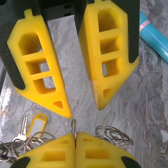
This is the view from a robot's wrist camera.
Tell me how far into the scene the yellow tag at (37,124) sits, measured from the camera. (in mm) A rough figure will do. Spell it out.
two hundred thirty-two millimetres
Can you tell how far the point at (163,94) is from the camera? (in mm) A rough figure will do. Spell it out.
three hundred twelve millimetres
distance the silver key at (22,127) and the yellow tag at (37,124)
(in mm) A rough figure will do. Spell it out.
twenty-two millimetres
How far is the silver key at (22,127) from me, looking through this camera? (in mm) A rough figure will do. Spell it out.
two hundred twenty-six millimetres
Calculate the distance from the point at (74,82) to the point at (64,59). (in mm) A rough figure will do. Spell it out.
fifty-seven millimetres
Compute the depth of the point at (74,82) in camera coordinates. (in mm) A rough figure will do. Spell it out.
two hundred eighty millimetres
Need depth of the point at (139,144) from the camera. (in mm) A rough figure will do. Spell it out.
two hundred fifty-four millimetres
